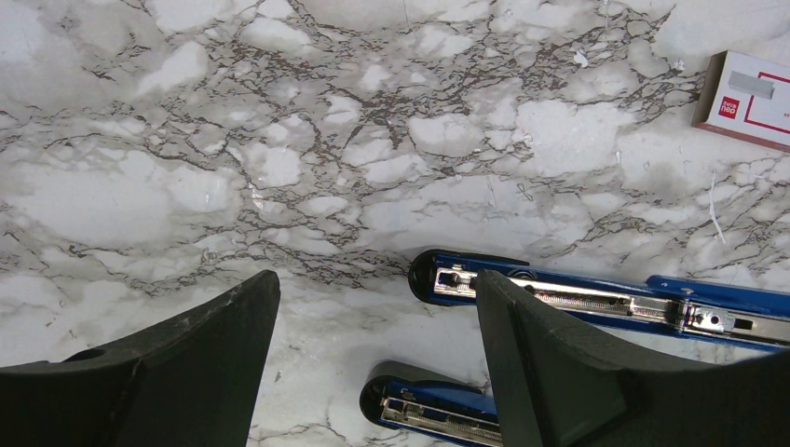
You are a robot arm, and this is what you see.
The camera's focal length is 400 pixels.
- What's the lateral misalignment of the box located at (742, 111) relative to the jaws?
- Right by 7.5 inches.
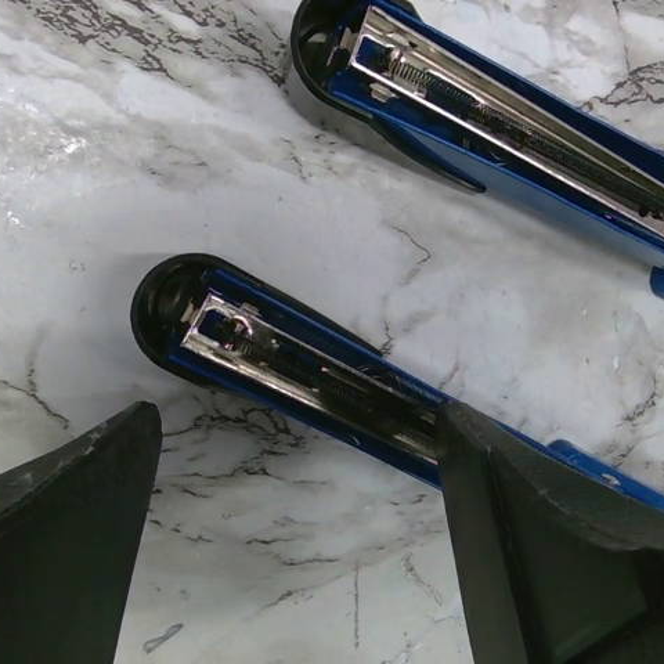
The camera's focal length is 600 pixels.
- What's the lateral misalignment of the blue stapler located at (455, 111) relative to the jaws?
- Right by 1.4 inches.
